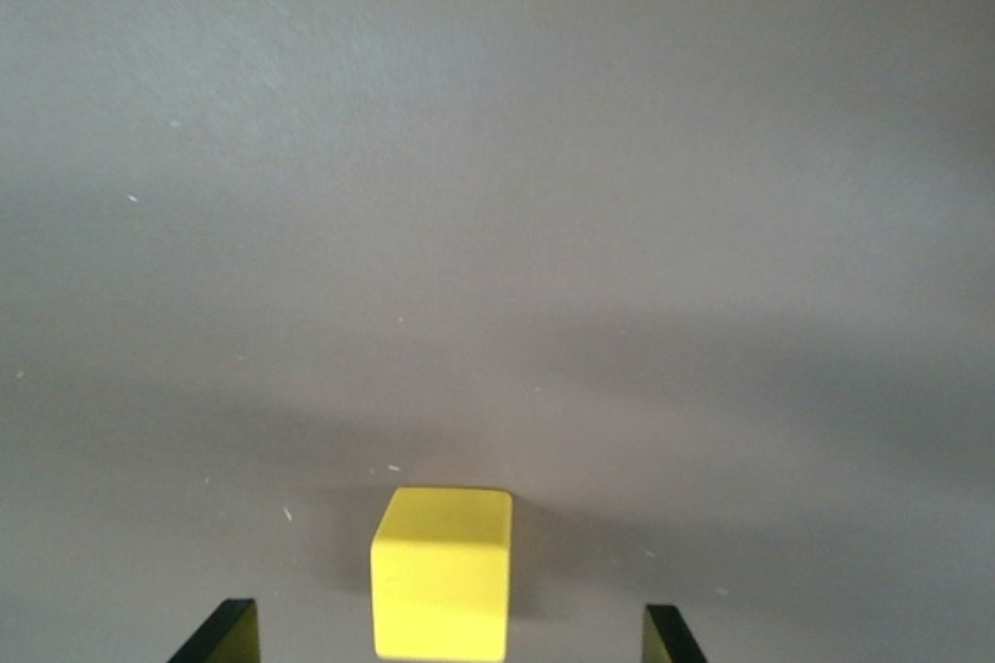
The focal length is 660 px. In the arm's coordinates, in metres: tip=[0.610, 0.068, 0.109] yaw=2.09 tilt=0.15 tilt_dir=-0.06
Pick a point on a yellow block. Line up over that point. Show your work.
Yellow block: pixel (440, 547)
Going straight down, the gripper lands at: (492, 461)
Gap right in the image ≈ -0.014 m
Gap up in the image ≈ -0.015 m
Image right, in the arm's axes = (cos(yaw), sin(yaw)) = (cos(2.09), sin(2.09)) = (-0.496, 0.868)
Image up, in the arm's axes = (-sin(yaw), cos(yaw)) = (-0.868, -0.496)
Move = gap right × image right + gap up × image up = -0.014 × (-0.496, 0.868) + (-0.015) × (-0.868, -0.496) = (0.020, -0.005) m
Target = tip + move = (0.610, 0.068) + (0.020, -0.005) = (0.630, 0.063) m
Length of the move = √(0.020² + (-0.005)²) = 0.021 m
Already lined up (within 0.02 m)? 0.021 ≥ 0.02, so no
